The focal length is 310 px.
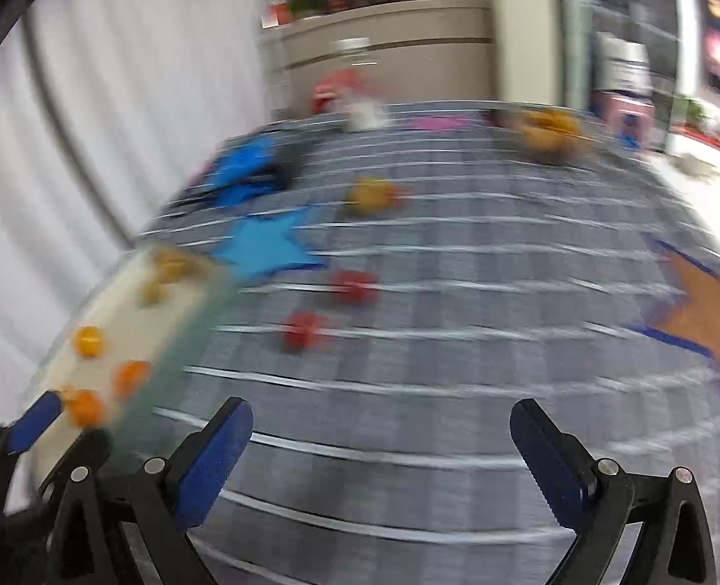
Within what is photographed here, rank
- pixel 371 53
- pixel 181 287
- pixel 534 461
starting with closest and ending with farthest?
pixel 534 461 < pixel 181 287 < pixel 371 53

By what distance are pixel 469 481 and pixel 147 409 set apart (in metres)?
0.219

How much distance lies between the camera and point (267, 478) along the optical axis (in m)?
0.143

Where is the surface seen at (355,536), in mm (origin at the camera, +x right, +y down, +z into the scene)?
(-4, 116, 115)

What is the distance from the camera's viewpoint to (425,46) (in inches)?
43.17

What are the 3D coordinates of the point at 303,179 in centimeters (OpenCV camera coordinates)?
(-7.3, -14.3, 37.1)

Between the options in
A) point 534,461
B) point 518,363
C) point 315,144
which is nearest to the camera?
point 534,461

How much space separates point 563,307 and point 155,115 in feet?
3.500

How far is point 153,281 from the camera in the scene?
0.276 meters

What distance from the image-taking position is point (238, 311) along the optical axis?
235mm

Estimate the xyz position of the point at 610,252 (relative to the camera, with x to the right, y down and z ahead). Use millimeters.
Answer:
(204, -37, 192)

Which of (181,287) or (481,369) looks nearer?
(481,369)

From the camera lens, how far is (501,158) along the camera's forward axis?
0.316 m

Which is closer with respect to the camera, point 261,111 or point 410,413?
point 410,413

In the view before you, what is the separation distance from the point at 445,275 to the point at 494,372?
81 millimetres

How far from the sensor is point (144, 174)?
0.681 metres

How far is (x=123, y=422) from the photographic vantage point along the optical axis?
0.160 m

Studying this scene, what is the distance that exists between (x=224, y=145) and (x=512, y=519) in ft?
2.512

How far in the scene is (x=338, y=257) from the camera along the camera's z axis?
0.251 metres

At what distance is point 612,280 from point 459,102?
472 mm

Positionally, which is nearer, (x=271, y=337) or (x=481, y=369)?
(x=481, y=369)

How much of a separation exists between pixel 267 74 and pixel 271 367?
1634 millimetres

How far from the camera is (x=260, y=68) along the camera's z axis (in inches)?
48.12
